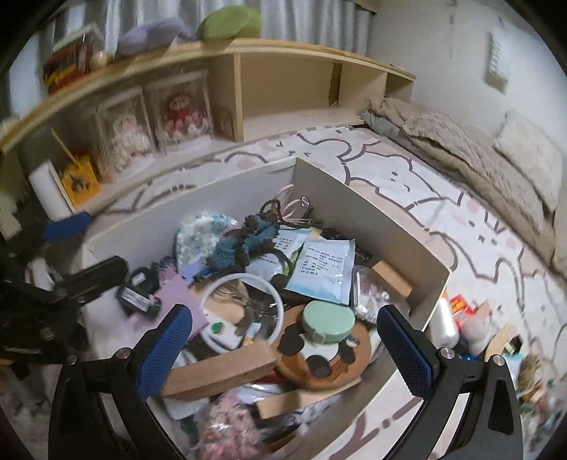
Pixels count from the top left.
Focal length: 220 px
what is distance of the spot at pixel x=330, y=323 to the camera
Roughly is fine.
18 cm
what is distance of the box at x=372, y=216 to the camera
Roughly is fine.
25 cm
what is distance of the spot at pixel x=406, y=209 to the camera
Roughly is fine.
44 cm
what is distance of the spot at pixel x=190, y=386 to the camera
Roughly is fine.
9 cm
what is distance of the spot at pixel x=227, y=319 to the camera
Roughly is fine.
20 cm
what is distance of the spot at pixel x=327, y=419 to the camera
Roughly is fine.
13 cm
